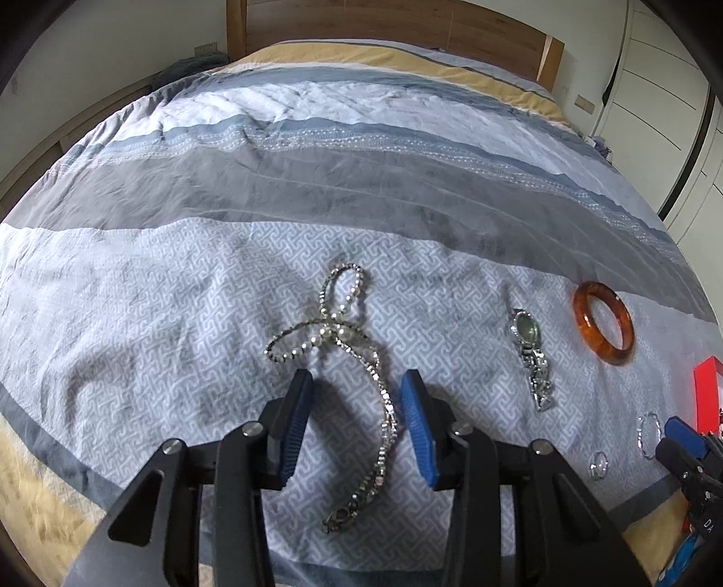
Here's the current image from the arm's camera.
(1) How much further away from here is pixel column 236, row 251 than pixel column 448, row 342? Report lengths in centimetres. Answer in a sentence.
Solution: The depth offset of pixel column 236, row 251 relative to pixel column 448, row 342 is 2.1 cm.
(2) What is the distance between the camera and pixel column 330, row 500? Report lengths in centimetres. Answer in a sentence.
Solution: From where the picture was taken, pixel column 330, row 500 is about 8.9 cm away.
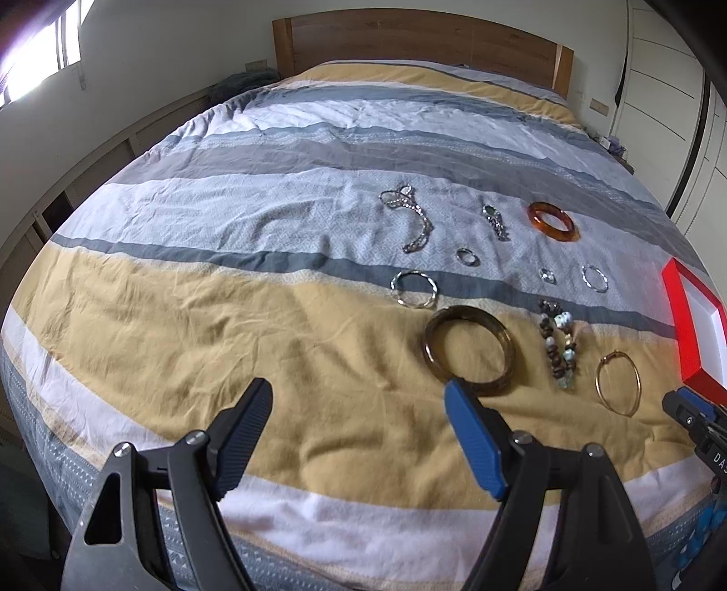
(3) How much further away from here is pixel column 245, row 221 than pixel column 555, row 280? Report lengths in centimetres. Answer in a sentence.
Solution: The depth offset of pixel column 245, row 221 relative to pixel column 555, row 280 is 5.5 cm.
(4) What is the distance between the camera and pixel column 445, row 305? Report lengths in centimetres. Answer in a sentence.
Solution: From where the picture was taken, pixel column 445, row 305 is about 22.1 cm away.
